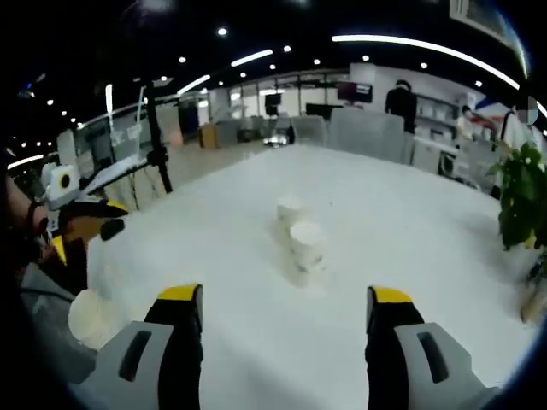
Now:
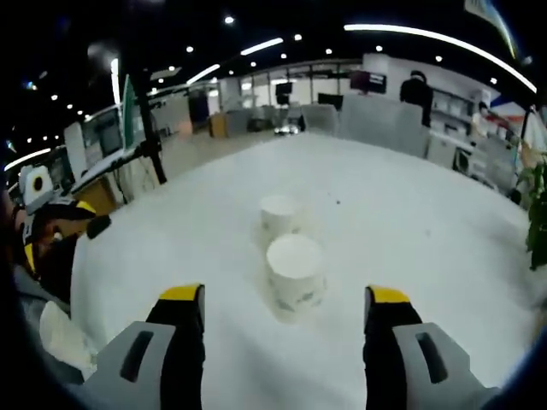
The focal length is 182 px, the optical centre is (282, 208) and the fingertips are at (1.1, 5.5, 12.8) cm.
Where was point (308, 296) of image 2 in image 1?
[318, 260]
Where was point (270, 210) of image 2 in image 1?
[285, 205]
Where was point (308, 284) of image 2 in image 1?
[319, 250]
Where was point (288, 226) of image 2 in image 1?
[298, 218]
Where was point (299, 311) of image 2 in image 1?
[312, 273]
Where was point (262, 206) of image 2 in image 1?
[278, 202]
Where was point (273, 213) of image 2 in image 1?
[288, 207]
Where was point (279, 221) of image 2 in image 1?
[291, 214]
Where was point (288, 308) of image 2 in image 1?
[304, 270]
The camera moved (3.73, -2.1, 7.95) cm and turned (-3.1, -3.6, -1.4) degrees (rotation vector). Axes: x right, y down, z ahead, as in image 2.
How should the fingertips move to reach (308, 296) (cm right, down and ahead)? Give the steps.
In image 1: (318, 260)
Lens distortion: too large to triangulate
Estimated depth: about 14.8 cm
Right of the camera: about 2.3 cm
Down from the camera: about 7.9 cm
Offset = (right, down, depth) - fingertips = (2.3, 7.9, 14.8) - (1.1, 5.5, 12.8) = (1.2, 2.4, 2.0) cm
If I closed now, would that point be between the fingertips? no
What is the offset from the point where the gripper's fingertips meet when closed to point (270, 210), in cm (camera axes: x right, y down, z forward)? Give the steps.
In image 1: (285, 205)
Lens distortion: small
Corrected for the turn = (285, 205) rotated by (3.1, 3.6, 1.4) degrees = (297, 195)
Shift in x = 297 - 270 = 27 px
Pixels from centre = 297 - 282 = 15 px
Depth = (focal length * move right - pixels from centre * move ahead) / shift = (182 * 3.73 - 15 * 7.95) / 27 = (678.86 - 119.25) / 27 = 559.61 / 27 = 20.7 cm
Right of the camera = (x - centre x) * depth / focal length = (270 - 282) * 20.7 / 182 = -1.4 cm
Down from the camera = (y - centre y) * depth / focal length = (210 - 208) * 20.7 / 182 = 0.2 cm
Offset = (right, down, depth) - fingertips = (-1.4, 0.2, 20.7) - (1.1, 5.5, 12.8) = (-2.5, -5.3, 7.9) cm
If I closed now, would that point be between the fingertips? no
